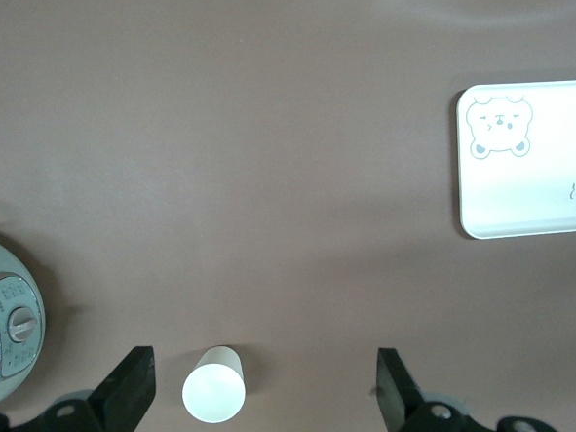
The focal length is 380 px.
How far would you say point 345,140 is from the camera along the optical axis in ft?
1.767

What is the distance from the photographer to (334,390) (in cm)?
55.5

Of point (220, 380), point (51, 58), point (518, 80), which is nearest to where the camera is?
point (220, 380)

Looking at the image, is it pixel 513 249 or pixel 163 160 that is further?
pixel 513 249

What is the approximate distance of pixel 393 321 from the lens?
55.7 centimetres

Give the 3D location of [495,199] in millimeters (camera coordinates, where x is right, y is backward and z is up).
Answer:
(307, -555, 24)

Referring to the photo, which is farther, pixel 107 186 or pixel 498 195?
pixel 498 195

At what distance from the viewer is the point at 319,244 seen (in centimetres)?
54.3

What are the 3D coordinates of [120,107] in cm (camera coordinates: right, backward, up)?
(-22.7, -51.3, 14.6)

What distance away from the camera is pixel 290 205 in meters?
0.537

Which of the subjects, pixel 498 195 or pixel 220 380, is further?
pixel 498 195

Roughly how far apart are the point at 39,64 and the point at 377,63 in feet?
1.501

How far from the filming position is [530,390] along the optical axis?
1.899 feet

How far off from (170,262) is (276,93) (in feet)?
0.916

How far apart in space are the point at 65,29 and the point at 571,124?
2.390 feet

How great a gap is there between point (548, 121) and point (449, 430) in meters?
0.609

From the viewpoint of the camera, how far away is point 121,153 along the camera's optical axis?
1.694ft

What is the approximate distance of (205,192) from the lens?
527 mm

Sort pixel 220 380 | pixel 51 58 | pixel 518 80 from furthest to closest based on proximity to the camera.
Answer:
pixel 518 80
pixel 51 58
pixel 220 380

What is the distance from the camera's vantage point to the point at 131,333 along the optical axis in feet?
1.736

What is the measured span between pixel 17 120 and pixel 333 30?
44.5 cm

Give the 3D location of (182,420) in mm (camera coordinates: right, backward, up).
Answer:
(-154, -541, -299)

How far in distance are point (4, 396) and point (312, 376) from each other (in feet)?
1.291
